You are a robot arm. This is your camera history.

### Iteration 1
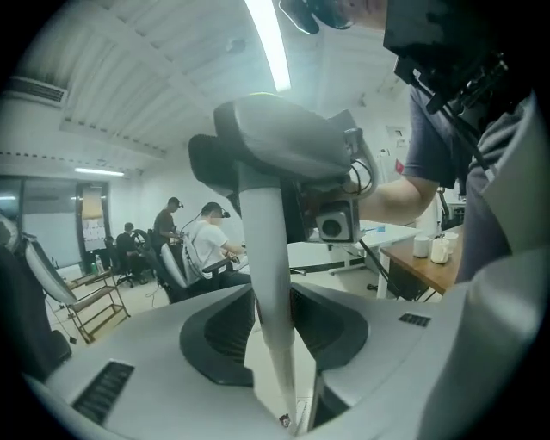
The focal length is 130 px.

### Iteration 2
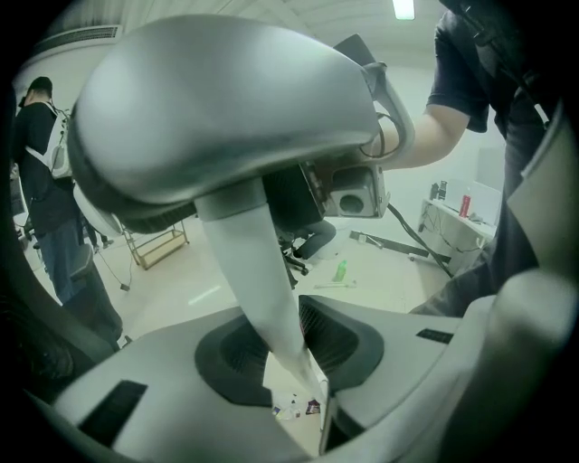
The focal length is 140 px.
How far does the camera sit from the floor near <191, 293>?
0.92 m
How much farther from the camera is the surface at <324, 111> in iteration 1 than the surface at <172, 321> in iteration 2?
1.15 m
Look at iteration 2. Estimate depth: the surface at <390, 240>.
1.59 m
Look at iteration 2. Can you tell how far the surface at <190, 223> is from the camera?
2.29 m
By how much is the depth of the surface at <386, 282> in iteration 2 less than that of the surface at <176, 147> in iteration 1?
1.26 m
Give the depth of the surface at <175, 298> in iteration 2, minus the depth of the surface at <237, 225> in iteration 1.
-1.32 m
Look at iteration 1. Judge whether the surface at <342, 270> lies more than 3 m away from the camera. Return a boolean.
false
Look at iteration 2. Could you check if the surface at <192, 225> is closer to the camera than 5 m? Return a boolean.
true
